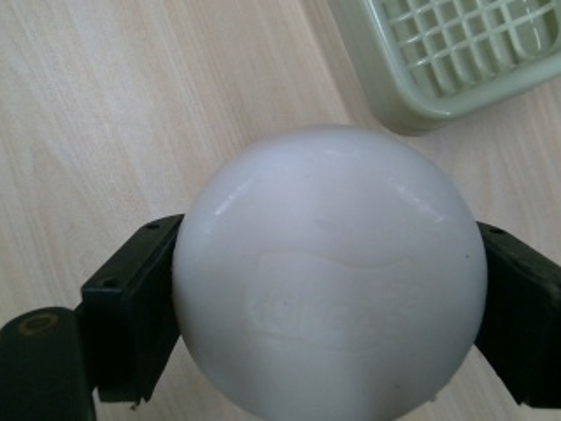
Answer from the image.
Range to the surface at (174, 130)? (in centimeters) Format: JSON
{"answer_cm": 17.2}

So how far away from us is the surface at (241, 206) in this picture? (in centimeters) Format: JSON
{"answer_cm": 6.9}

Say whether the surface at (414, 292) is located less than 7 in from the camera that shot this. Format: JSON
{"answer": true}

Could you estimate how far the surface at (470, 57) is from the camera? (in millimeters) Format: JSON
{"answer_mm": 160}

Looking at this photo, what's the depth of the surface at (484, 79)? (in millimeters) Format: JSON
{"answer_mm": 160}

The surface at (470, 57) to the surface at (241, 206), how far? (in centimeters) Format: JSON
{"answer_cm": 14.1}

